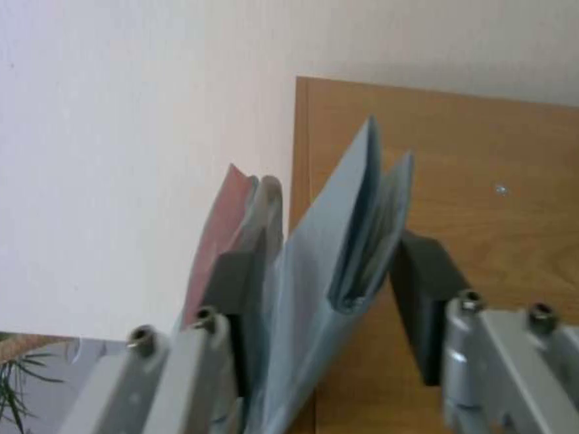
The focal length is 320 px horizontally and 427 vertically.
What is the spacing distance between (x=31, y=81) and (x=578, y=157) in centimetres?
64.7

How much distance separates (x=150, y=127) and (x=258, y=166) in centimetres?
15.7

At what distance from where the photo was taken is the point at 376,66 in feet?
1.375

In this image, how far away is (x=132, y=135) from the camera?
0.465m

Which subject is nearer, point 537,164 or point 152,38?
point 537,164

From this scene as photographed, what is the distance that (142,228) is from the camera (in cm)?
53.2

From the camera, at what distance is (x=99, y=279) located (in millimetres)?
579

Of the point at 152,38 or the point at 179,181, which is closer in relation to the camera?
the point at 152,38

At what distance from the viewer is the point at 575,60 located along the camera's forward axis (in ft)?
1.363

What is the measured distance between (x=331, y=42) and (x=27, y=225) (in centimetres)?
52.4

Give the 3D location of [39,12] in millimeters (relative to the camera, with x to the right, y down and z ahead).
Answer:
(-306, -188, 398)

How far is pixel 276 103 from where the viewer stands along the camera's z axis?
44.2 cm

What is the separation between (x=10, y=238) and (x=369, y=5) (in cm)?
61.8

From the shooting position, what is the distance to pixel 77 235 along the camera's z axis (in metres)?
0.538

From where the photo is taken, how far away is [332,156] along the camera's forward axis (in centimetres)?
28.0

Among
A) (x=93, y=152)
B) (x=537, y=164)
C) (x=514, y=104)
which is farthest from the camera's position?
(x=93, y=152)

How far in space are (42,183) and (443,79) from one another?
60.0 centimetres

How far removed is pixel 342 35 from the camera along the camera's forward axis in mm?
406

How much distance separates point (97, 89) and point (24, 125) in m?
0.121

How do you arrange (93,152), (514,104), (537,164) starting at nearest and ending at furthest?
(537,164)
(514,104)
(93,152)

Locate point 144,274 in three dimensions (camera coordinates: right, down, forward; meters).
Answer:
(-0.256, 0.076, 0.573)

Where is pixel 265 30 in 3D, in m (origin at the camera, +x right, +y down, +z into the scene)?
(-0.030, -0.177, 0.404)

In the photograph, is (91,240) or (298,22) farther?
(91,240)
